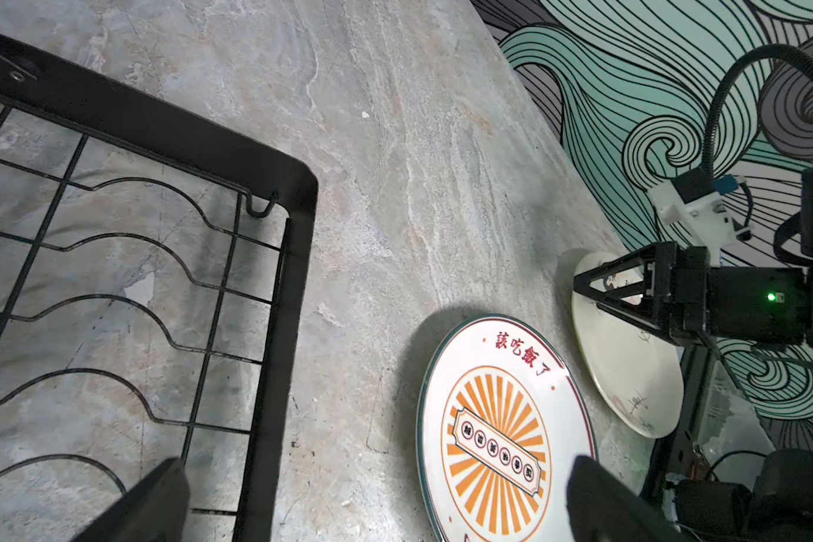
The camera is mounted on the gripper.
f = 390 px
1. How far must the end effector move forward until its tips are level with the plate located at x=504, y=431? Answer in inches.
The plate located at x=504, y=431: 6.6 in.
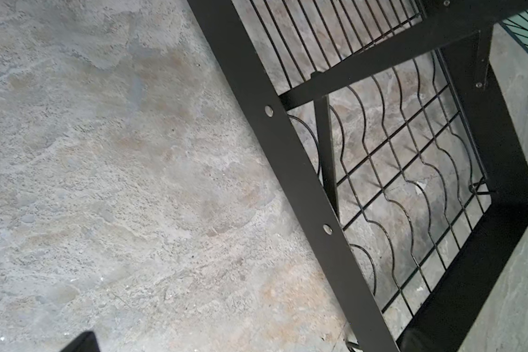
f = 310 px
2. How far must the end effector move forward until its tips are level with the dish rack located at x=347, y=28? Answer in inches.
The dish rack located at x=347, y=28: 11.5 in.
